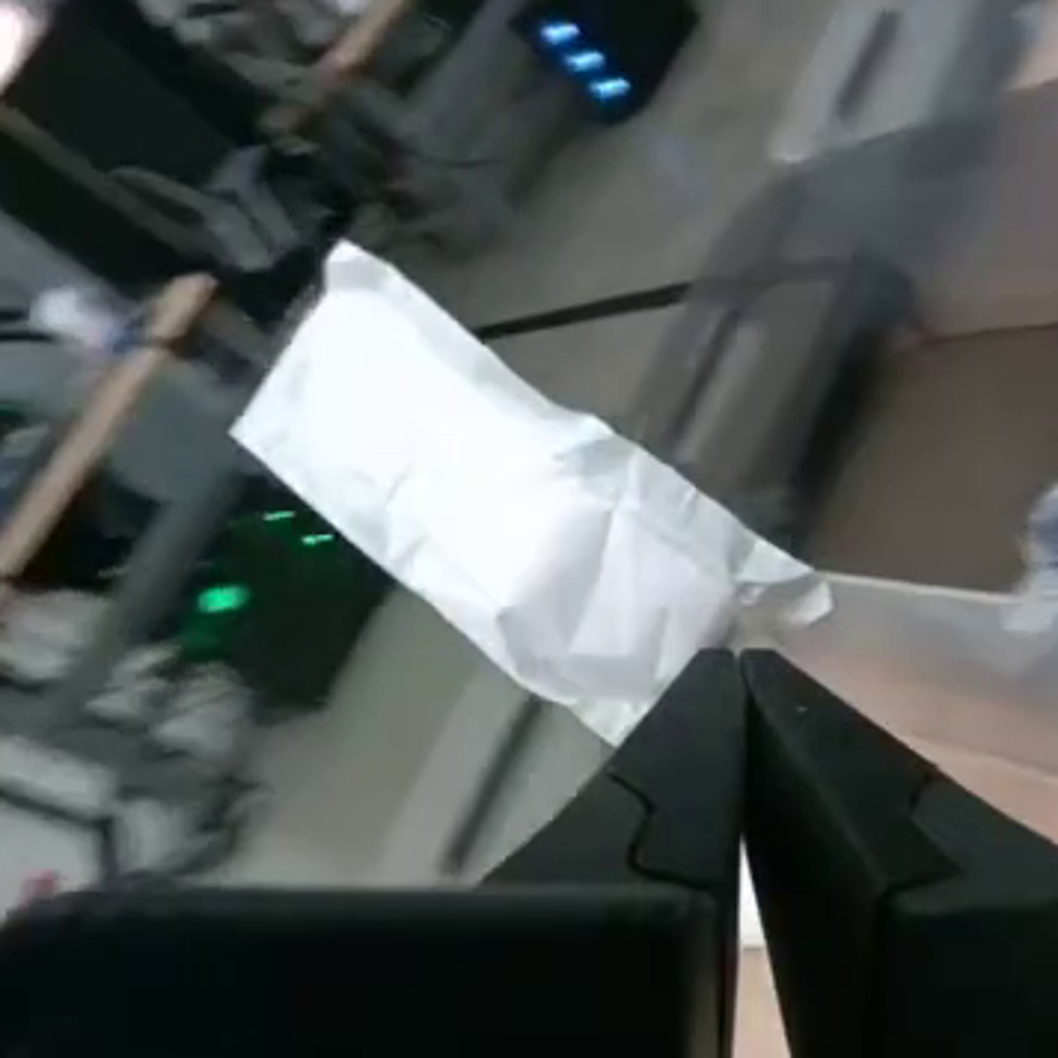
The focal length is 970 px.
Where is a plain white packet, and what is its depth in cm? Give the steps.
Location: (524, 518)
Edges: (447, 616), (590, 416)
Size in pixels = √((590 - 447)² + (616 - 416)²) = 246 px
Actual size ≈ 3.5 cm
Depth = focal length × actual size / size in pixels = 970 × 3.5 / 246 = 13.8 cm
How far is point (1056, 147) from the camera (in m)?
0.25
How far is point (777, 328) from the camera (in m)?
0.33
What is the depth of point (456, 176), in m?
3.09
